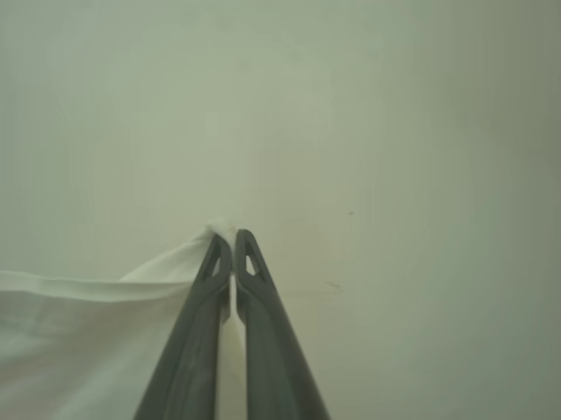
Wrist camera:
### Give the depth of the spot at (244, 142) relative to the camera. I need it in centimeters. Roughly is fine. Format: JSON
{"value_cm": 44}

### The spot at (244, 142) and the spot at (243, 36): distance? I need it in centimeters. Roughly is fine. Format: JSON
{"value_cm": 17}

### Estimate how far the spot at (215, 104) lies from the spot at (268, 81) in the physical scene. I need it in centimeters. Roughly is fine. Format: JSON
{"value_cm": 9}

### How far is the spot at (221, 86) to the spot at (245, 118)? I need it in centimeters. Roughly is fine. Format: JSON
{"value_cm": 6}

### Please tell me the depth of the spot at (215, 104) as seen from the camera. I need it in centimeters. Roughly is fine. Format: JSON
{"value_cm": 44}

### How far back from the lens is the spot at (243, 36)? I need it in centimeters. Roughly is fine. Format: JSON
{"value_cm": 46}

